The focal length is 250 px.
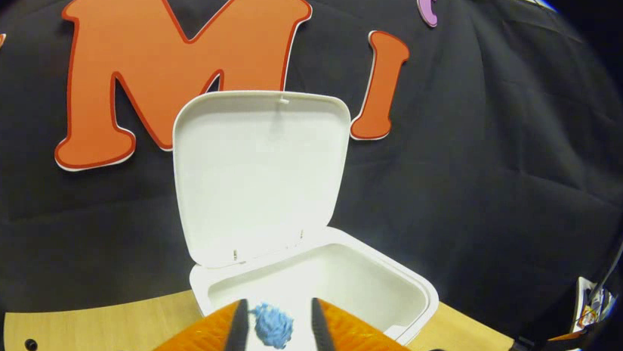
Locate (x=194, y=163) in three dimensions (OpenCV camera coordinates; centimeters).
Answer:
(-10.2, -1.4, 19.4)

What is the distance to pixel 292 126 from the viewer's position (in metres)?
0.254

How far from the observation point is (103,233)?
10.43 inches

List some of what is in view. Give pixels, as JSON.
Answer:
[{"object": "garbage bin", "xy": [318, 293]}]

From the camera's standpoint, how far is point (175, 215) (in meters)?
0.346

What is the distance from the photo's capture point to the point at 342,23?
14.78 inches

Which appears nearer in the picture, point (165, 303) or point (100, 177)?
point (100, 177)

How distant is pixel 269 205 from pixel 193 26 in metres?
0.289

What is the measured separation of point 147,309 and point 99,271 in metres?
0.164

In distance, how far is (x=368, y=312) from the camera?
10.70 inches

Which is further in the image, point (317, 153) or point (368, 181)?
point (368, 181)

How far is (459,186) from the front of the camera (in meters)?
0.625

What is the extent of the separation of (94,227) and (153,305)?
10.55 inches

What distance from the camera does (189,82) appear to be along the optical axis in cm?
27.1

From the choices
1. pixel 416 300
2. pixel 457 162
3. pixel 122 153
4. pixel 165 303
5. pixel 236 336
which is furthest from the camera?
pixel 457 162

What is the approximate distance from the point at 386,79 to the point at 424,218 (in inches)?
17.92

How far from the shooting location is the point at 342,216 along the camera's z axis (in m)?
0.589

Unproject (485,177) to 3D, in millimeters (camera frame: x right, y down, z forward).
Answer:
(540, -12, 608)
